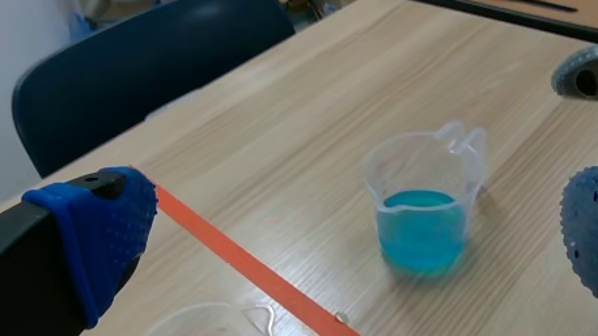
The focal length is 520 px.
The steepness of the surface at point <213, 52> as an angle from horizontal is 69 degrees.
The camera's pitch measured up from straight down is 50 degrees.
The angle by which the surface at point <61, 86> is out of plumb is 31 degrees.
